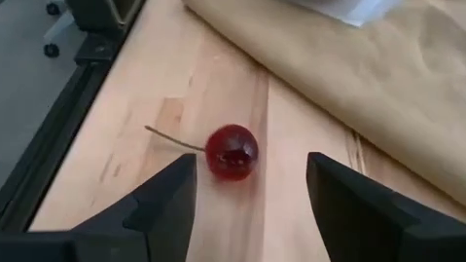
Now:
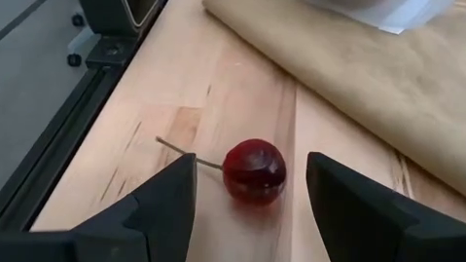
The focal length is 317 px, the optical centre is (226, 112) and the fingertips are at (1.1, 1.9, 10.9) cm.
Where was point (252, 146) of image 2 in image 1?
[229, 130]
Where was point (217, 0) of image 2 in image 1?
out of view
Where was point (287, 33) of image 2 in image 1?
[261, 28]
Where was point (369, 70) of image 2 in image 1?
[332, 60]
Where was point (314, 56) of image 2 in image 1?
[285, 48]
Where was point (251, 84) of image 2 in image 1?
[228, 75]
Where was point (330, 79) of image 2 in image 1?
[298, 70]
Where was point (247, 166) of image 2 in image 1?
[226, 148]
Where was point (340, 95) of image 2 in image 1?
[307, 84]
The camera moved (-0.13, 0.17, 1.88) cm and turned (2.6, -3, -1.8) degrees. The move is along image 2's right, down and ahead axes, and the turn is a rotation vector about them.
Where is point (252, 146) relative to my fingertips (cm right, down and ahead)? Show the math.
In image 1: (229, 130)
Lens distortion: small
Corrected for the turn = (229, 130) rotated by (-2.6, 3, 1.8) degrees = (245, 145)
Shift in x = 245 - 252 = -7 px, too small to triangulate
Estimated depth ~ 11.2 cm
Right of the camera = (x - centre x) * depth / focal length = (252 - 226) * 11.2 / 317 = 0.9 cm
Down from the camera = (y - centre y) * depth / focal length = (146 - 112) * 11.2 / 317 = 1.2 cm
From the fingertips = (right, down, depth) - fingertips = (0.9, 1.2, 11.2) - (1.1, 1.9, 10.9) = (-0.2, -0.7, 0.3) cm
Between the fingers? yes
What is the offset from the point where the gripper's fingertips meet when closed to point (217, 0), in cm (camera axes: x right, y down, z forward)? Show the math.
In image 1: out of view, so can't triangulate
Estimated depth ~ 20.9 cm
Right of the camera = (x - centre x) * depth / focal length = (217 - 226) * 20.9 / 317 = -0.6 cm
Down from the camera = (y - centre y) * depth / focal length = (0 - 112) * 20.9 / 317 = -7.4 cm
From the fingertips = (right, down, depth) - fingertips = (-0.6, -7.4, 20.9) - (1.1, 1.9, 10.9) = (-1.7, -9.3, 10.0) cm
Between the fingers? no
